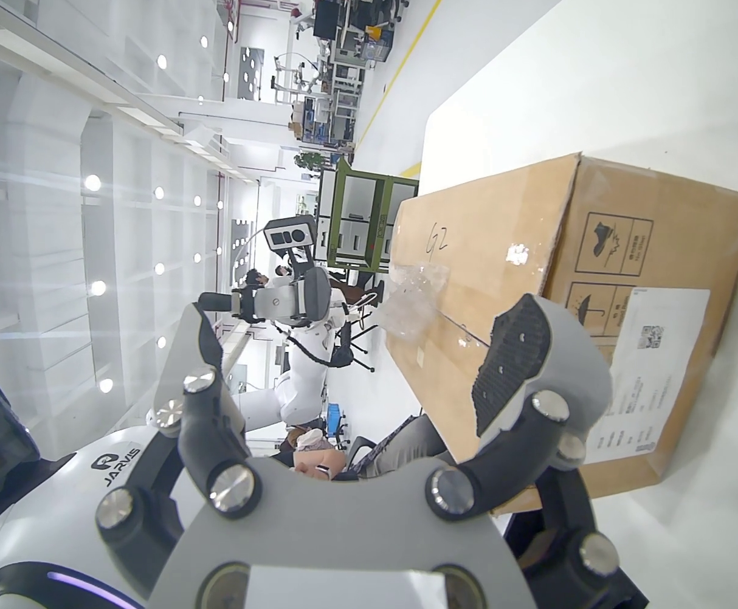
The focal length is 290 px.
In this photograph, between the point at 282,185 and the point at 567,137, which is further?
the point at 282,185

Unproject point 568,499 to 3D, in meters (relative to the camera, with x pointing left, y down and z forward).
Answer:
(-0.048, 0.047, 0.069)

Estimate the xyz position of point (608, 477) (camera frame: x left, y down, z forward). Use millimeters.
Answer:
(-184, 133, 217)

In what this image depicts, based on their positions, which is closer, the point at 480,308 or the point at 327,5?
the point at 480,308

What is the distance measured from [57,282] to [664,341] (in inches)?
215.45

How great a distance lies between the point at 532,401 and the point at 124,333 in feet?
19.542

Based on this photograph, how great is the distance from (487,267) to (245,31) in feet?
26.916

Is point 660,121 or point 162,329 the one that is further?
point 162,329

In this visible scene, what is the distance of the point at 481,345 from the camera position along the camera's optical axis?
0.210 m

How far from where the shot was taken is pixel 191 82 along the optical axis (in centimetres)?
500.4

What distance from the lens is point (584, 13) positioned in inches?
11.37

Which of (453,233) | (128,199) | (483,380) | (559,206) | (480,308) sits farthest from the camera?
(128,199)

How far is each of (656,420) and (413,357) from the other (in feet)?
0.738

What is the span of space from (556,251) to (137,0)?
21.420 feet

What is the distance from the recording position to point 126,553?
0.052 m

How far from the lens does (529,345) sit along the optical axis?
7.9 cm

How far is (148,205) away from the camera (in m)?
4.722

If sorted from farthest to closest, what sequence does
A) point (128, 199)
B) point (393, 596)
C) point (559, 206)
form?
1. point (128, 199)
2. point (559, 206)
3. point (393, 596)

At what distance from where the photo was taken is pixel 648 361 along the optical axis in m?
0.190

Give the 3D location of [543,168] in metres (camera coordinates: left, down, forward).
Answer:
(-0.103, -0.080, 0.164)

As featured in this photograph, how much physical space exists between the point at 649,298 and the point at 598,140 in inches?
8.53

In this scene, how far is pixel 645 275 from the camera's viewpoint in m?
0.169

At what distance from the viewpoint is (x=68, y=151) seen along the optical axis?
3317 millimetres
